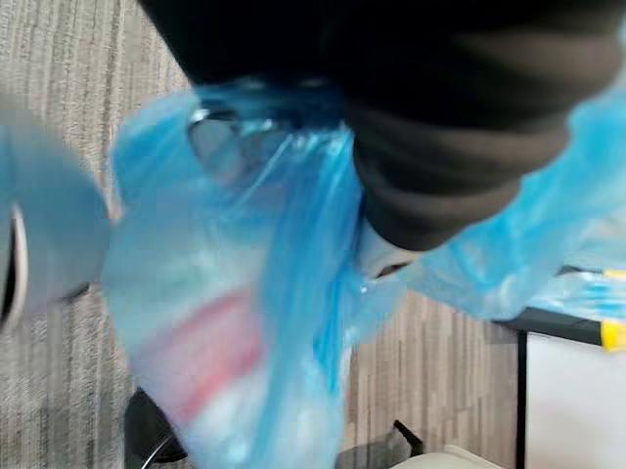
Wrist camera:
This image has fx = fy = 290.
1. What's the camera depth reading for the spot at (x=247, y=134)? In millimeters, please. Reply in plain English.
Somewhere near 69 mm.
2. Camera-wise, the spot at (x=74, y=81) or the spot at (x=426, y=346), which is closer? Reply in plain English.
Should be the spot at (x=74, y=81).
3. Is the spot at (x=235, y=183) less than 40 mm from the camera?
no
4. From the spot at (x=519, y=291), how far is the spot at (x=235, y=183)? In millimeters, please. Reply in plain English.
~106 mm
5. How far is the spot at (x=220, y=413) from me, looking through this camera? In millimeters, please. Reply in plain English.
It's roughly 96 mm from the lens.
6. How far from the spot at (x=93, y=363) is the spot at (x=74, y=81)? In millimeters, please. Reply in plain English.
It's about 459 mm.
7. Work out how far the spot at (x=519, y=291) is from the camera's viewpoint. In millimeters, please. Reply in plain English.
It's roughly 109 mm from the lens.
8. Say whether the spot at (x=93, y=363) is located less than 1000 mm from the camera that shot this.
yes
